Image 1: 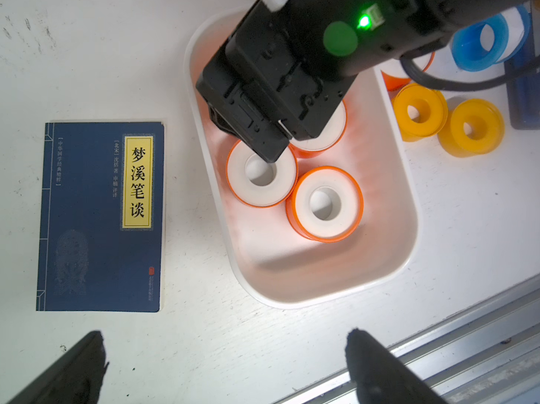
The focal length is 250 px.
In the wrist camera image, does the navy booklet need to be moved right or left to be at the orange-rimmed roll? right
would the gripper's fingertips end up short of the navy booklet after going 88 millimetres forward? yep
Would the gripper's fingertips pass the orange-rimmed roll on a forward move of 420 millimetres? yep
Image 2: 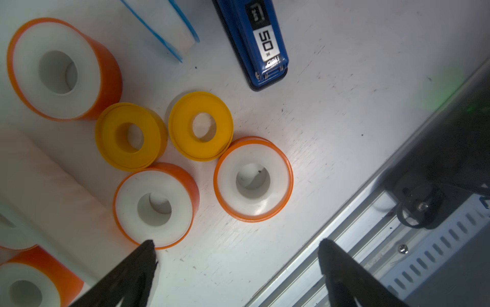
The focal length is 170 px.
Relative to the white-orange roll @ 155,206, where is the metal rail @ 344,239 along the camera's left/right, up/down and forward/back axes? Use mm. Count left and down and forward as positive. -201, 38, 11
